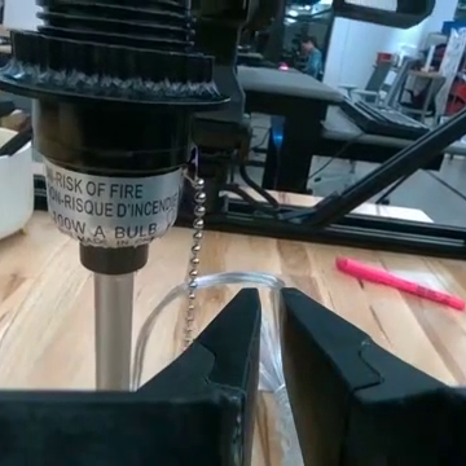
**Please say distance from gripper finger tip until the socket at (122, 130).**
around 5.7 centimetres

